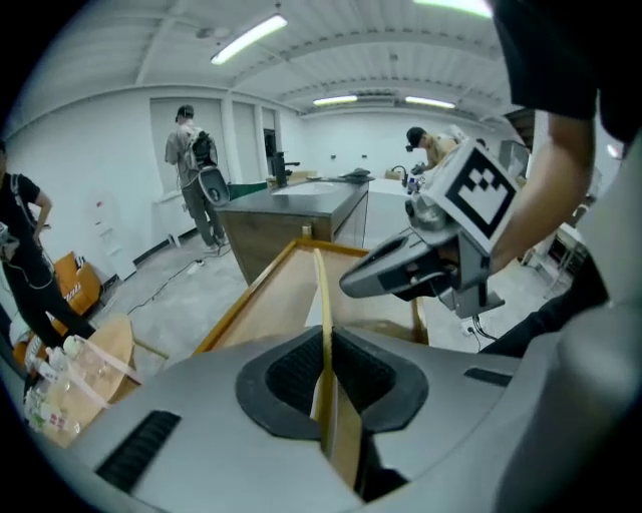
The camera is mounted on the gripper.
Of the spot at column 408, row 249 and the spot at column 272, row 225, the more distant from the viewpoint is the spot at column 272, row 225.
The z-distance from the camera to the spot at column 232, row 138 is 97.4 inches.
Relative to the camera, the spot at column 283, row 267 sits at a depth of 12.5 inches.
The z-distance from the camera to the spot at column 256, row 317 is 8.6 inches.
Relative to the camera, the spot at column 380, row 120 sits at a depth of 135.1 inches.
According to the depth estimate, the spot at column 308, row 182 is 32.9 inches from the camera.
